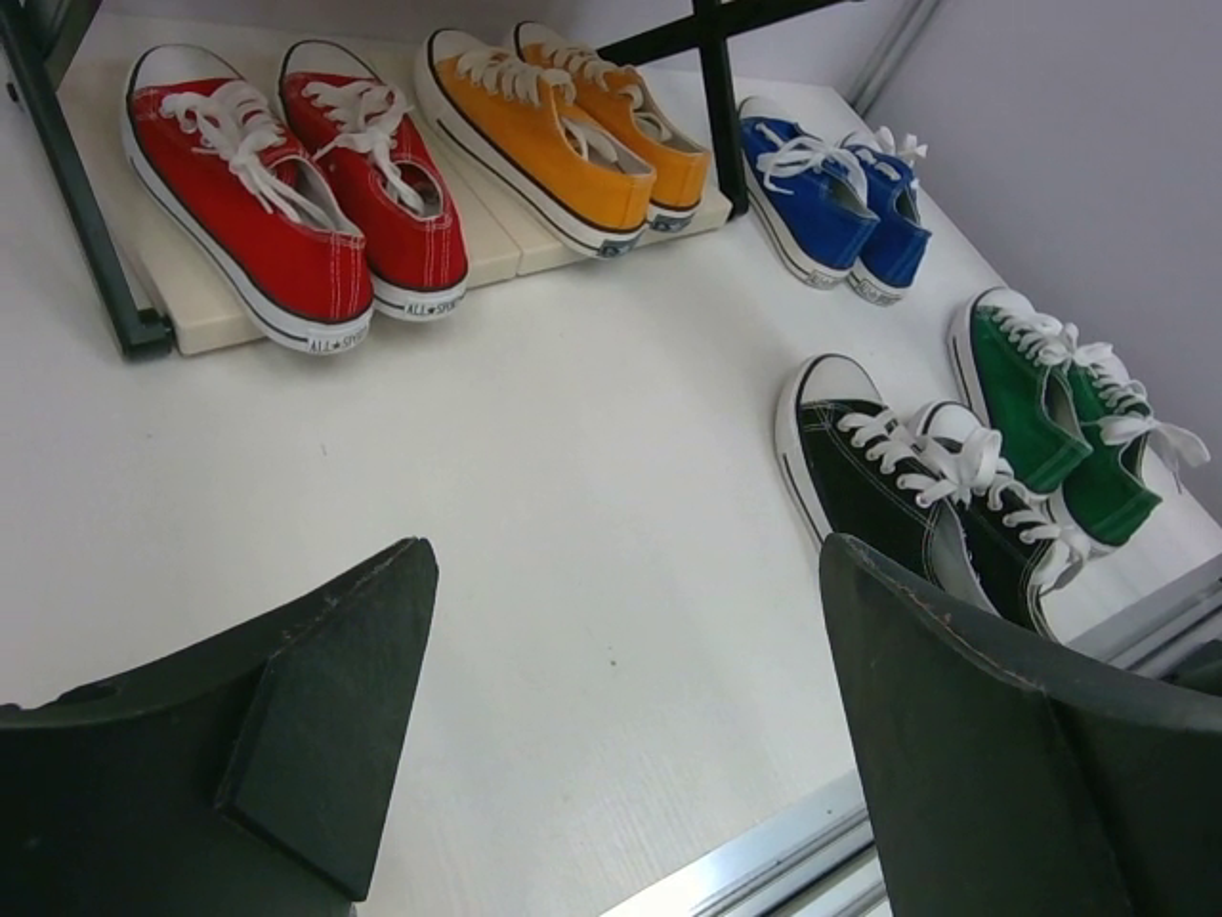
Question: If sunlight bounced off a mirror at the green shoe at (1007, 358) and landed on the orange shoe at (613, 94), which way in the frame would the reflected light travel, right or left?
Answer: Left.

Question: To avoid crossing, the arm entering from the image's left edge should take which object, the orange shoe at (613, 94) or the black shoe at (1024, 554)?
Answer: The orange shoe.

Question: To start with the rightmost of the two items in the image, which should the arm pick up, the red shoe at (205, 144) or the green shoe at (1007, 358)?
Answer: The green shoe.

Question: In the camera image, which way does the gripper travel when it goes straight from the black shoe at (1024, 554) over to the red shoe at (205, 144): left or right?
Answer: Left.

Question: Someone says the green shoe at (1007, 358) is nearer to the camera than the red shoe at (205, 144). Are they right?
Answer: No.

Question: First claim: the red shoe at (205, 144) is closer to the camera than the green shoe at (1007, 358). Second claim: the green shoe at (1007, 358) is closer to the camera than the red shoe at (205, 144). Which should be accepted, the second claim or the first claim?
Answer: The first claim.

